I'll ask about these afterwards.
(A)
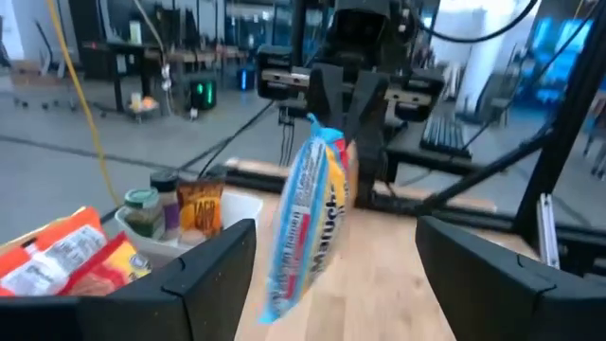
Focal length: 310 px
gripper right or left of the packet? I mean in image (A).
Right
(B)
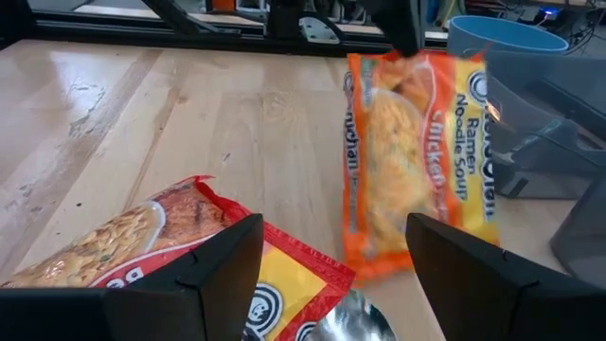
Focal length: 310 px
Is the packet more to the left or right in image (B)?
Right
